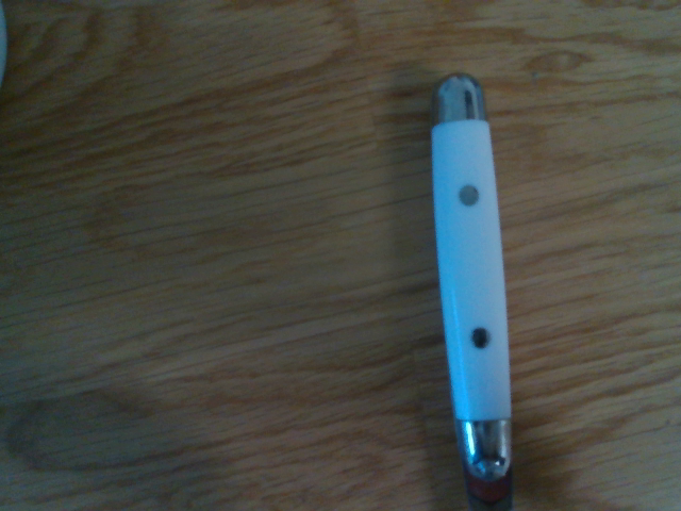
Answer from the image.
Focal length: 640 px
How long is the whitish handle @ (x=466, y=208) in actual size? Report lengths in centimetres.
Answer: 6.8 cm
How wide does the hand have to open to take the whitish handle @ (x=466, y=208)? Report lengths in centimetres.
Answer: 1.4 cm
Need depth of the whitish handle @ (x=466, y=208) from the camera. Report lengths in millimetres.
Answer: 148 mm
